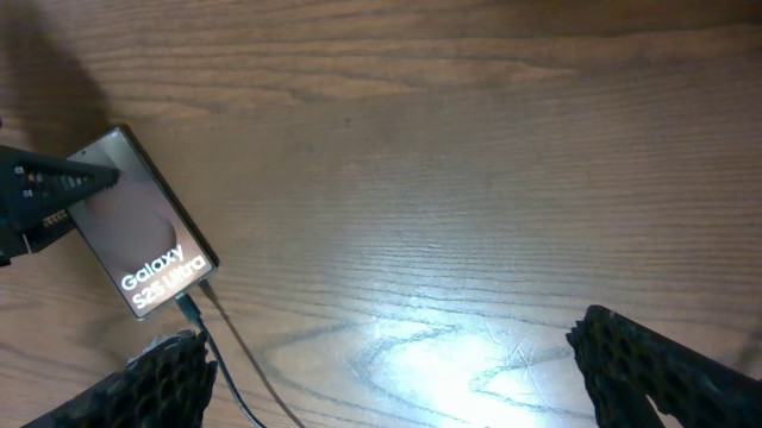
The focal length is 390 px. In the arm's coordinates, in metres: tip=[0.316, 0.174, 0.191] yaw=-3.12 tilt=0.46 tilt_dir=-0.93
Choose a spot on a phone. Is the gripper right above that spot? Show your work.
Phone: at (141, 226)
Going straight down, the gripper lands at: (454, 245)
Offset right in the picture ≈ -0.282 m
Offset up in the picture ≈ 0.007 m
Picture right, in the arm's axes = (cos(yaw), sin(yaw)) = (cos(-3.12), sin(-3.12)) = (-1.000, -0.022)
Picture up, in the arm's axes = (-sin(yaw), cos(yaw)) = (0.022, -1.000)
Move = offset right × picture right + offset up × picture up = -0.282 × (-1.000, -0.022) + 0.007 × (0.022, -1.000) = (0.282, -0.001) m
Target = tip + move = (0.316, 0.174) + (0.282, -0.001) = (0.598, 0.173) m
Length of the move = √(0.282² + (-0.001)²) = 0.282 m
Lined up (within 0.02 m)? 0.282 ≥ 0.02, so no
